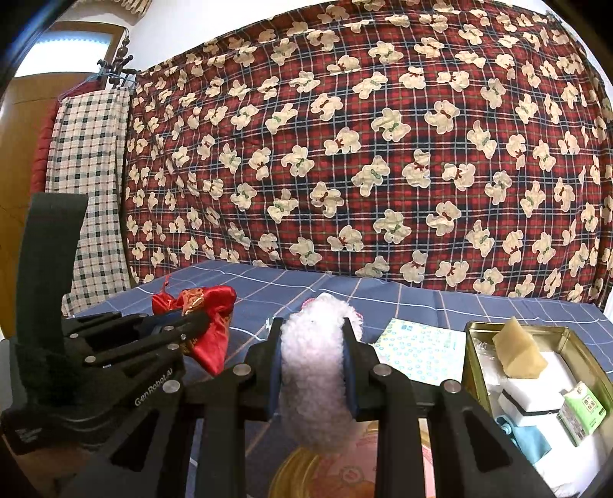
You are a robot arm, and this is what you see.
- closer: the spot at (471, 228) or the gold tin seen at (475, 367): The gold tin seen at (475, 367).
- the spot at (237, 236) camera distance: 0.601 m.
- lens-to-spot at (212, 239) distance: 0.659 m.
